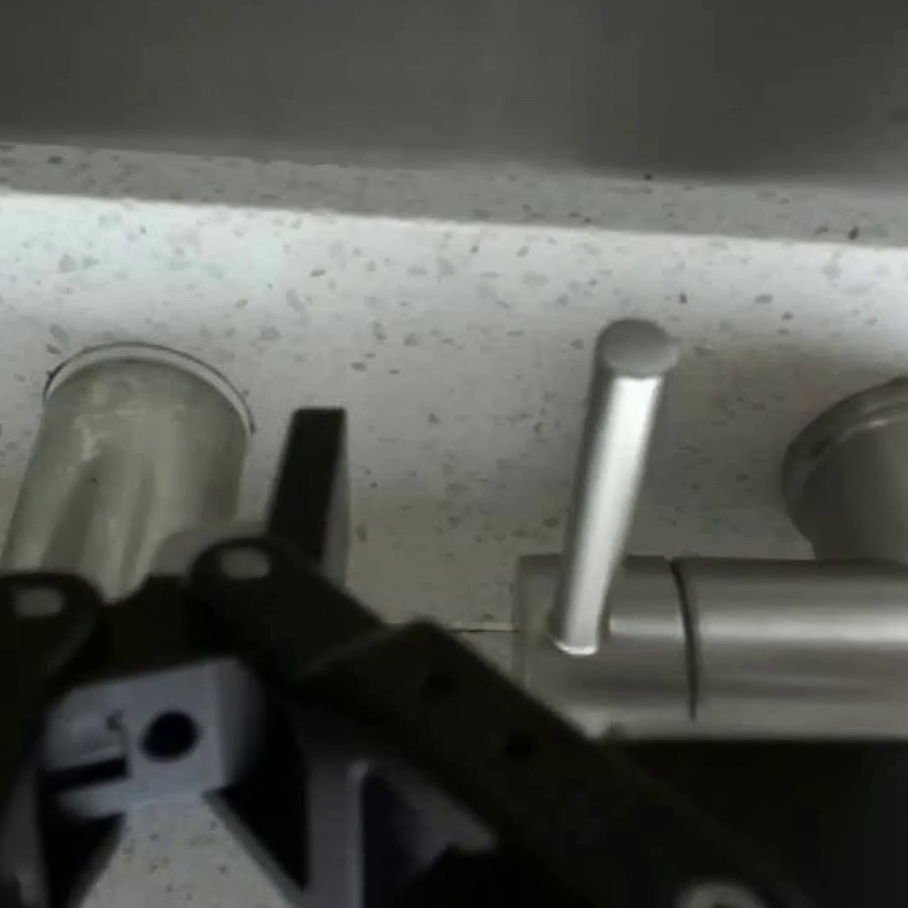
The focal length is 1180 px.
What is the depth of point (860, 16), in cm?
29.5
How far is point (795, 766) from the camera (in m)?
0.09
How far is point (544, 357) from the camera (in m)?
0.24
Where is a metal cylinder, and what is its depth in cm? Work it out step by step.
Position in the image: (137, 458)
Endpoints: (34, 445), (236, 500)
Apparent span = √((236 − 34)² + (500 − 445)²) = 209 px
Real span ≈ 4.2 cm
Depth = focal length × real span / apparent span = 1180 × 4.2 / 209 = 23.7 cm
